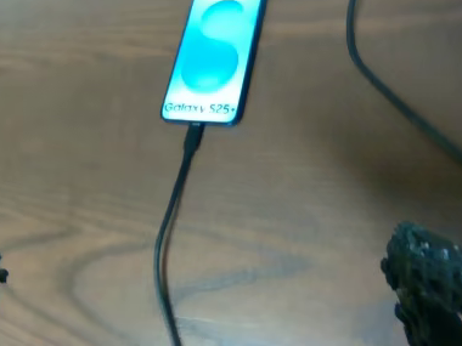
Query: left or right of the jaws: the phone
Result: right
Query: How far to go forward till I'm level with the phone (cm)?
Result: 27.3cm
